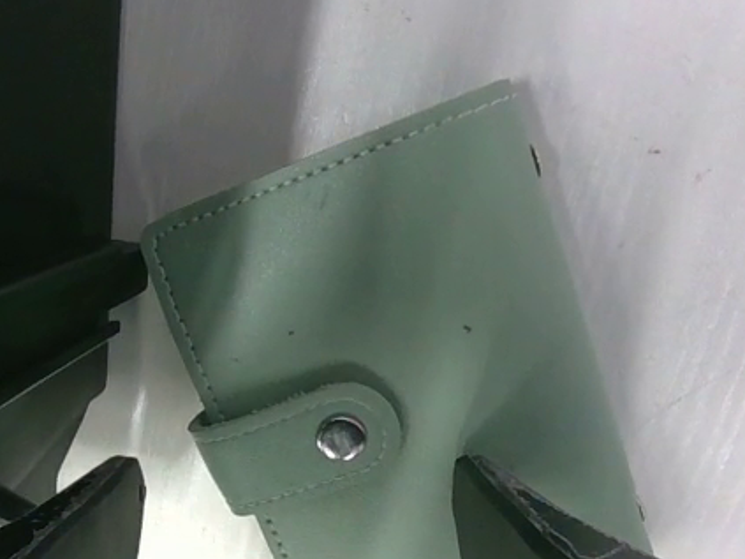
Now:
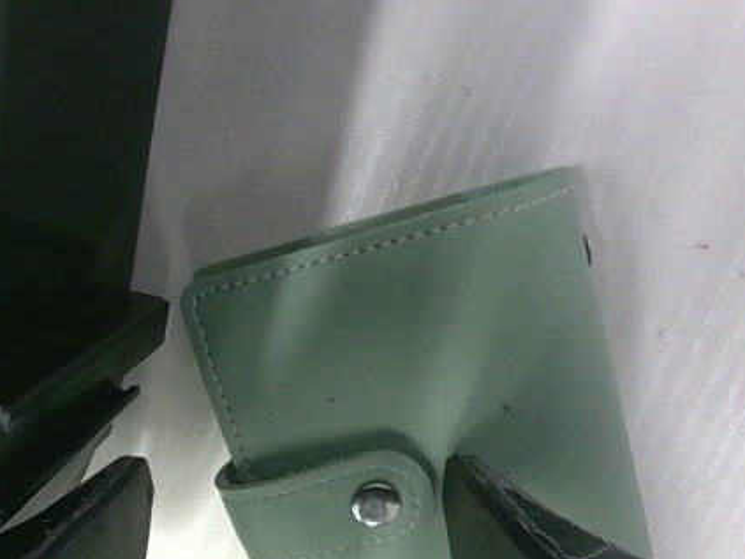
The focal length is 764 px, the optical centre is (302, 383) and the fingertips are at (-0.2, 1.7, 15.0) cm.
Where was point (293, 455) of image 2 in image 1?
[258, 392]
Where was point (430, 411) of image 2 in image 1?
[391, 342]
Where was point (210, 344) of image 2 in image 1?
[171, 283]
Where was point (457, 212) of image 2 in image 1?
[401, 127]
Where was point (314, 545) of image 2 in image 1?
[286, 483]
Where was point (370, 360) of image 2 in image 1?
[334, 286]
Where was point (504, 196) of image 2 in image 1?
[447, 107]
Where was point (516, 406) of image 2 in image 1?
[478, 327]
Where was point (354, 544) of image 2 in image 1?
[325, 479]
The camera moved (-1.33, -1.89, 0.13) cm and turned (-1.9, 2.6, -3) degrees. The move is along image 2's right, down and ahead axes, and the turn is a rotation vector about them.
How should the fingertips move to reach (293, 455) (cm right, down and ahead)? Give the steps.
Same point in image 1: (258, 392)
Lens distortion: small
With the camera's turn undone = (258, 392) rotated by (1.9, -2.6, 3) degrees = (223, 363)
Parallax in y = 363 − 455 = -92 px
Pixels from centre = 363 − 383 = -20 px
Depth = (focal length × move down − pixels from centre × move ahead) / parallax = (764 × (-1.89) − (-20) × 0.13) / (-92) = (-1443.96 − (-2.6)) / (-92) = -1441.36 / (-92) = 15.7 cm
Right of the camera = (x − centre x) × depth / focal length = (293 − 302) × 15.7 / 764 = -0.2 cm
Down from the camera = (y − centre y) × depth / focal length = (455 − 383) × 15.7 / 764 = 1.5 cm
From the fingertips = (right, down, depth) − fingertips = (-0.2, 1.5, 15.7) − (-0.2, 1.7, 15.0) = (0.0, -0.2, 0.7) cm
Is that point where the fingertips would close? maybe
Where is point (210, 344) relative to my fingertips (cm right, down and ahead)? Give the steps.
Same point in image 1: (171, 283)
Lens distortion: small
With the camera's turn undone = (171, 283) rotated by (1.9, -2.6, 3) degrees = (140, 248)
Parallax in y = 248 − 344 = -96 px
Pixels from centre = 248 − 383 = -135 px
Depth = (focal length × move down − pixels from centre × move ahead) / parallax = (764 × (-1.89) − (-135) × 0.13) / (-96) = (-1443.96 − (-17.55)) / (-96) = -1426.41 / (-96) = 14.9 cm
Right of the camera = (x − centre x) × depth / focal length = (210 − 302) × 14.9 / 764 = -1.8 cm
Down from the camera = (y − centre y) × depth / focal length = (344 − 383) × 14.9 / 764 = -0.8 cm
From the fingertips = (right, down, depth) − fingertips = (-1.8, -0.8, 14.9) − (-0.2, 1.7, 15.0) = (-1.6, -2.5, -0.1) cm
Is that point where the fingertips would close? no
